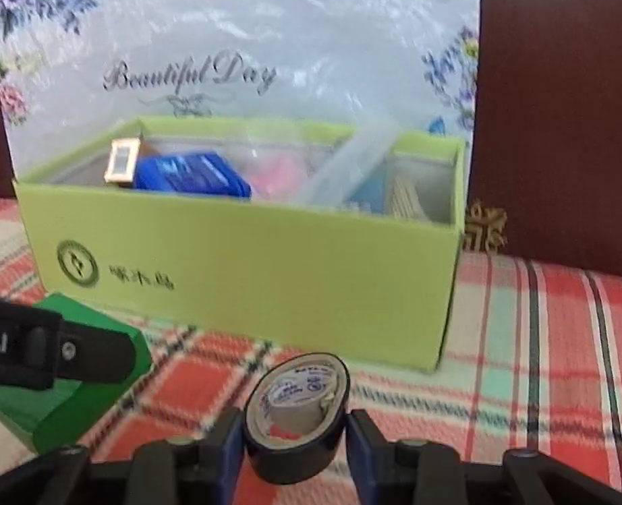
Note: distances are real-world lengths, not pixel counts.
the spot at (22,393) / the spot at (443,491) distance - 14.9 cm
3D distance between the spot at (522,259) and the spot at (483,323) - 10.9 cm
the spot at (207,44)–the spot at (189,139) distance - 8.3 cm
depth at the spot at (207,44) - 39.2 cm
the spot at (522,259) camera distance - 38.4 cm
proximity winner the spot at (483,323) vs the spot at (189,139) - the spot at (483,323)
deeper object, the spot at (443,491) vs the spot at (534,38) - the spot at (534,38)
